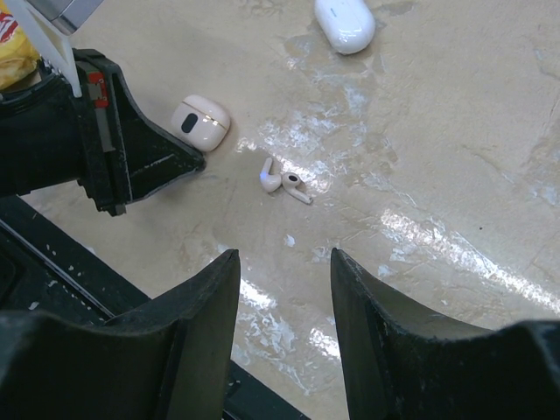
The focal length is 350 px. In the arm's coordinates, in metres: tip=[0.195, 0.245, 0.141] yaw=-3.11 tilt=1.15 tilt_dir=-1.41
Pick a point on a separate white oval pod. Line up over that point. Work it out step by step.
Separate white oval pod: pixel (346, 21)
Where the gripper would land: (331, 277)
Offset right in the picture ≈ 0.025 m
Offset up in the picture ≈ 0.203 m
Picture right, in the arm's axes = (cos(yaw), sin(yaw)) = (cos(-3.11), sin(-3.11)) = (-1.000, -0.032)
Picture up, in the arm's axes = (-sin(yaw), cos(yaw)) = (0.032, -1.000)
Move = offset right × picture right + offset up × picture up = 0.025 × (-1.000, -0.032) + 0.203 × (0.032, -1.000) = (-0.019, -0.204) m
Goal = tip + move = (0.195, 0.245) + (-0.019, -0.204) = (0.176, 0.041) m
Length of the move = √((-0.019)² + (-0.204)²) = 0.205 m
Lined up to begin with (within 0.02 m)? 0.205 ≥ 0.02, so no
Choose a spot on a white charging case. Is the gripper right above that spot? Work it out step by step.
White charging case: pixel (199, 122)
Where the gripper would land: (331, 277)
Offset right in the picture ≈ -0.107 m
Offset up in the picture ≈ 0.134 m
Picture right, in the arm's axes = (cos(yaw), sin(yaw)) = (cos(-3.11), sin(-3.11)) = (-1.000, -0.032)
Picture up, in the arm's axes = (-sin(yaw), cos(yaw)) = (0.032, -1.000)
Move = offset right × picture right + offset up × picture up = -0.107 × (-1.000, -0.032) + 0.134 × (0.032, -1.000) = (0.111, -0.131) m
Goal = tip + move = (0.195, 0.245) + (0.111, -0.131) = (0.306, 0.114) m
Length of the move = √(0.111² + (-0.131)²) = 0.172 m
Lined up (within 0.02 m)? 0.172 ≥ 0.02, so no
